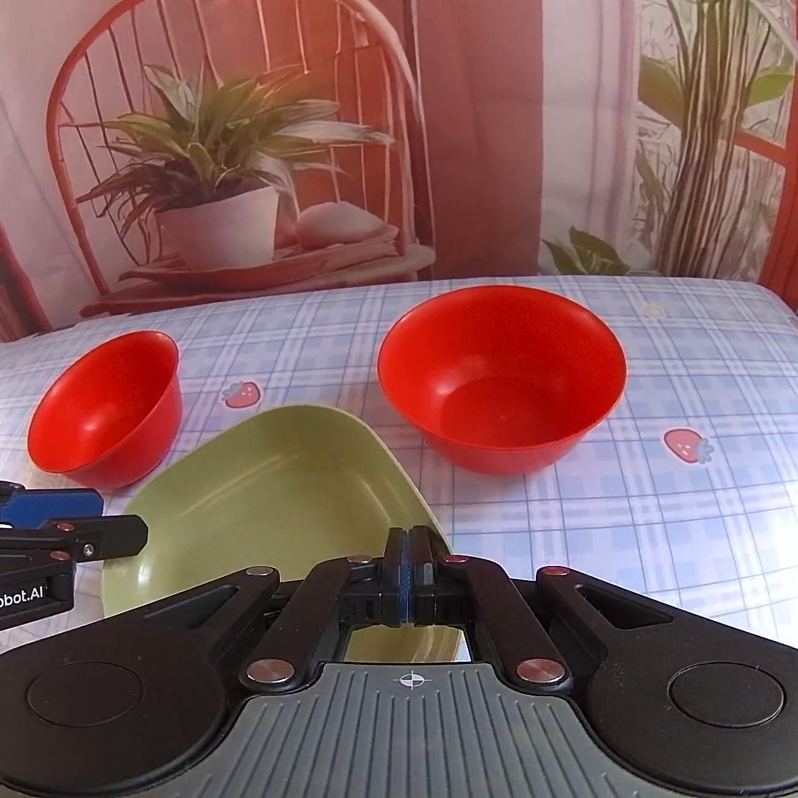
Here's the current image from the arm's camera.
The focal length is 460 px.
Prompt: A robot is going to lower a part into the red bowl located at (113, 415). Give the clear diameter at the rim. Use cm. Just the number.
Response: 11

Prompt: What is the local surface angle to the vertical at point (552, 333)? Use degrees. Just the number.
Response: 27

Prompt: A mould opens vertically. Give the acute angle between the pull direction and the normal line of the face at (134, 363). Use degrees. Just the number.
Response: 64

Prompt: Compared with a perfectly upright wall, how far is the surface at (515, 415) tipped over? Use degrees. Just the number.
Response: 85

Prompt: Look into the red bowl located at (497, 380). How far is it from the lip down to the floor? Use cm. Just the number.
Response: 5

